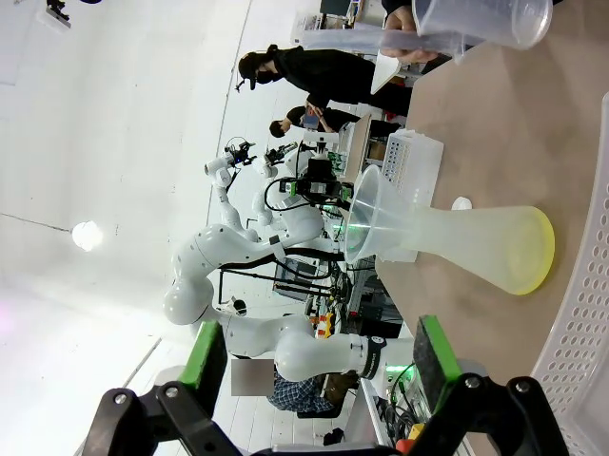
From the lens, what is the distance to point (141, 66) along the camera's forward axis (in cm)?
418.8

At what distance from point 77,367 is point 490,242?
3.91 meters

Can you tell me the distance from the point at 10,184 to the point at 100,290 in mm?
2184

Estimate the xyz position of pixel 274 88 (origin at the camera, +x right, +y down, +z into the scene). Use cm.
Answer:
(-43.2, -195.0, 437.0)

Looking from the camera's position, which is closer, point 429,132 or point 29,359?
point 429,132

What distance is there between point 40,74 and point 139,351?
170.82 inches

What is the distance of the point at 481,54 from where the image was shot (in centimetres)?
52.3

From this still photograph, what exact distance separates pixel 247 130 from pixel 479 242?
452.9 cm

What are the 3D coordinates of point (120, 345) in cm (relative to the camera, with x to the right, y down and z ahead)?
(-223.9, 134.9, 359.1)

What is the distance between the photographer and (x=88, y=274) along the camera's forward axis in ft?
15.75

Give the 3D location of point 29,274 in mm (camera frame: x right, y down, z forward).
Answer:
(-4412, 649, 4204)

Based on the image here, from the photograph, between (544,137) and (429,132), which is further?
(429,132)

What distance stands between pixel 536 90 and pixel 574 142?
0.12 m

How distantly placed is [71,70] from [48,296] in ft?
11.14

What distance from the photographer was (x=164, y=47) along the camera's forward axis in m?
4.14

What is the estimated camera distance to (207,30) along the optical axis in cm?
412.6

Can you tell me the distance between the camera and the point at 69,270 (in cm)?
464.3

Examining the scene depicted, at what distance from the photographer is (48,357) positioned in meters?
2.78

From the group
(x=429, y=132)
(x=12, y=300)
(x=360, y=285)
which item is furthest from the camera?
(x=12, y=300)

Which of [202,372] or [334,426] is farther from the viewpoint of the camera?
[334,426]

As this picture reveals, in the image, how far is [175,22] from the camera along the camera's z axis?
160.28 inches

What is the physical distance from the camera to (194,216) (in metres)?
4.75

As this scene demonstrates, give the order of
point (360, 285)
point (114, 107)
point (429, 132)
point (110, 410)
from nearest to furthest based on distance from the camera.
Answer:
point (110, 410) → point (429, 132) → point (360, 285) → point (114, 107)
